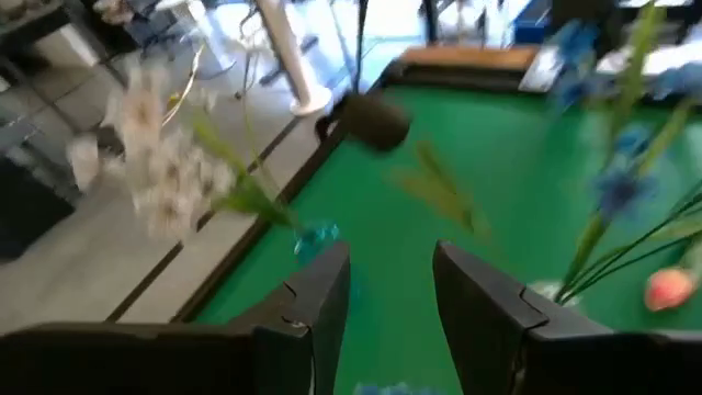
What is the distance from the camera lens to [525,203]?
494 millimetres

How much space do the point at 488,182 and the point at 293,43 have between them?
207.4 cm

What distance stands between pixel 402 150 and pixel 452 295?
1.849 feet

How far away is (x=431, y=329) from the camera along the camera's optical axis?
16.14 inches

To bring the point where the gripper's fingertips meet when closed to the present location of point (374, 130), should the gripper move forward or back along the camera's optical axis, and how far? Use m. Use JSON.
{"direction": "forward", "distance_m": 0.078}

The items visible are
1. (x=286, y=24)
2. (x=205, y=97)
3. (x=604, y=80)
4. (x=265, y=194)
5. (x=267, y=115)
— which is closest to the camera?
(x=265, y=194)

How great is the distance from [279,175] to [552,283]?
190.2 centimetres

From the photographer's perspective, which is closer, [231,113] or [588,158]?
[588,158]

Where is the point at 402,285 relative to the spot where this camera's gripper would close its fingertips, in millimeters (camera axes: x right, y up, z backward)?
(51, -90, -347)

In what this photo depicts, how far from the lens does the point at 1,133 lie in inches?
89.70

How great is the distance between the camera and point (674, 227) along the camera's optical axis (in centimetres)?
41.7

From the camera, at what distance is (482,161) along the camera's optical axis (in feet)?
1.858

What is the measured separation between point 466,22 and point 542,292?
8.943 ft

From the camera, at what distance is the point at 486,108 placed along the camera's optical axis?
656 millimetres

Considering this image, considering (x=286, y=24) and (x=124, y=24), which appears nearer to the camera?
(x=286, y=24)

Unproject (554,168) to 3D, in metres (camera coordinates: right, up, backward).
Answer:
(0.295, 0.048, -0.521)

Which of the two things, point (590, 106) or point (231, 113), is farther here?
point (231, 113)

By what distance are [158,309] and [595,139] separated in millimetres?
1759

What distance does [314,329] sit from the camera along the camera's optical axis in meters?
0.067

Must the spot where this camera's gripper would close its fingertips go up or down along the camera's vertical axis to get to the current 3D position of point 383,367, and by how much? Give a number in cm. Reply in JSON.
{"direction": "down", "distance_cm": 16.7}

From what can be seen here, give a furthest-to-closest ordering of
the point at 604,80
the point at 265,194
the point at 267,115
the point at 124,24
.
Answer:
the point at 124,24 > the point at 267,115 > the point at 604,80 > the point at 265,194

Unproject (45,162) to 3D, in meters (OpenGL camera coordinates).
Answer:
(-2.183, 0.269, -2.484)

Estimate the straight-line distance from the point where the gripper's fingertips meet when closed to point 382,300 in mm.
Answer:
359

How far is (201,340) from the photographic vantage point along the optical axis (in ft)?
0.123

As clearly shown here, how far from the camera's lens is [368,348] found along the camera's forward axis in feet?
1.360

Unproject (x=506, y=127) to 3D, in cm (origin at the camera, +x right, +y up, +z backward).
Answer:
(25.9, 12.5, -60.5)

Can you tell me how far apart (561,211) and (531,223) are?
0.043m
